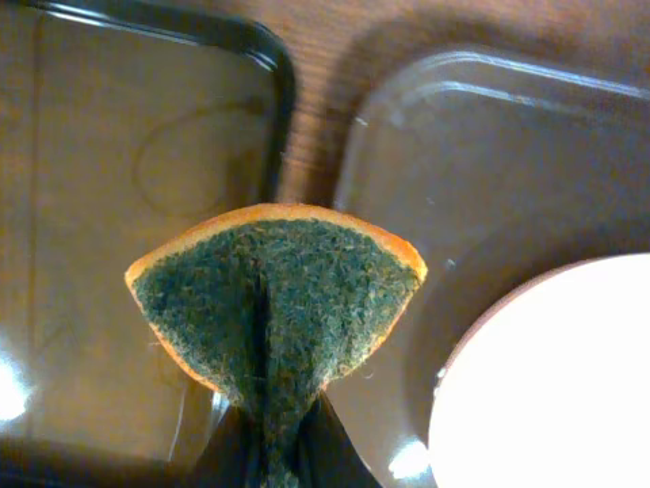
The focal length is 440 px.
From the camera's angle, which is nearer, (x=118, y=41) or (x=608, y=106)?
(x=118, y=41)

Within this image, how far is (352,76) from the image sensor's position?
204 mm

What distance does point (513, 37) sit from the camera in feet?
0.677

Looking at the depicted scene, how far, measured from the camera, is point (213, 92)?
19.8 cm

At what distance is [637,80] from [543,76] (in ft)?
0.154

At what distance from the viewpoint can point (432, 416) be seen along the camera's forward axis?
25.8cm

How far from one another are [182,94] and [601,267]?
0.728 ft

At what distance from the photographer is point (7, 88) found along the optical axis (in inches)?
7.38

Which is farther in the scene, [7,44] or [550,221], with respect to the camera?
[550,221]

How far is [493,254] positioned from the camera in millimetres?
233

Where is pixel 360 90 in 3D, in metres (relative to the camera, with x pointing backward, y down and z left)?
(-0.206, -0.071, -0.016)

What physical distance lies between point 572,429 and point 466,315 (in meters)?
0.101

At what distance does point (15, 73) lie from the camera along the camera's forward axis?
186 mm

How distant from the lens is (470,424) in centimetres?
26.2

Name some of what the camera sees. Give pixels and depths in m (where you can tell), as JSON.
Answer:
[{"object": "black tray", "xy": [54, 204], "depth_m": 0.204}, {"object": "folded sponge", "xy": [276, 290]}]

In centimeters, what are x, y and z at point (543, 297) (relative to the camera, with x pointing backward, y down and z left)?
(-23.7, 2.8, -11.2)

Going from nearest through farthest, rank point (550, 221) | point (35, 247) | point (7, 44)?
point (7, 44) < point (35, 247) < point (550, 221)

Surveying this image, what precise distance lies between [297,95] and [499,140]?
0.323 feet
